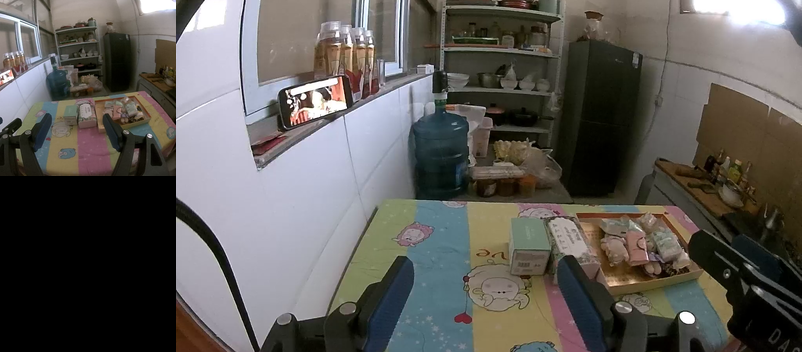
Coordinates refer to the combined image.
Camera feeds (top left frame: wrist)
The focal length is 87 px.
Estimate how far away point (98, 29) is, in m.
1.56
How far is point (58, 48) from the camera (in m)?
1.84
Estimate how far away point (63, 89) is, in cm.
116.4
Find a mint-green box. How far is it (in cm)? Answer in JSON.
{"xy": [71, 114], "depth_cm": 40.7}
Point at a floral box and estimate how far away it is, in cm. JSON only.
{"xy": [87, 115], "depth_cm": 40.1}
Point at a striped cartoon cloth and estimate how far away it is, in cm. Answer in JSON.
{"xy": [87, 143], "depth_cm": 32.8}
